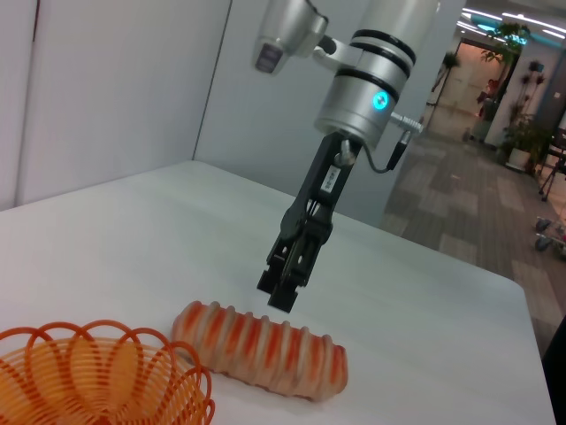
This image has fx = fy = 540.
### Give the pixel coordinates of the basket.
(97, 385)

